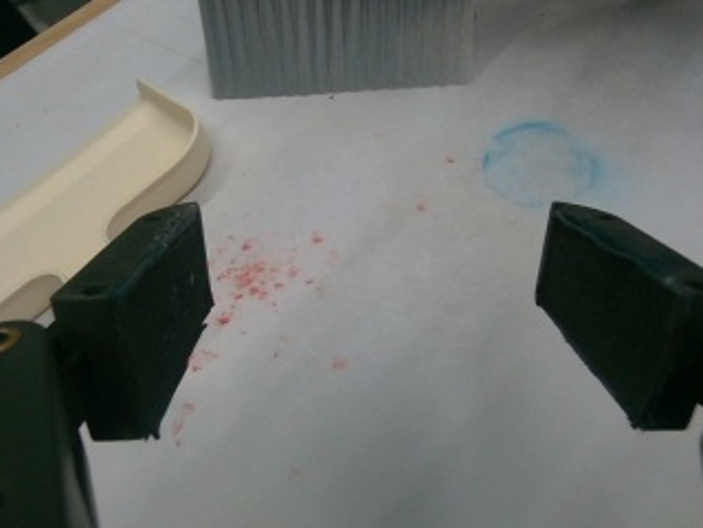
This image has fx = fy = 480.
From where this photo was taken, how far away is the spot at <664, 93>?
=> In this image, the depth of the spot at <664, 93> is roughly 20.7 cm.
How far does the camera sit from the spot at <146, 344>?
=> The image puts the spot at <146, 344> at a depth of 8.0 cm.
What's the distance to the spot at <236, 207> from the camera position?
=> The range from the camera to the spot at <236, 207> is 22.6 cm.
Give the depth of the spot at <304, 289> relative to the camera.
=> The spot at <304, 289> is at a depth of 19.1 cm.
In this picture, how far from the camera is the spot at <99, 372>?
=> From where the picture was taken, the spot at <99, 372> is about 7.5 cm away.
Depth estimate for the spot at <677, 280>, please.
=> Relative to the camera, the spot at <677, 280> sits at a depth of 7.5 cm.
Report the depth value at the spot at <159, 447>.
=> Looking through the camera, the spot at <159, 447> is about 16.7 cm away.
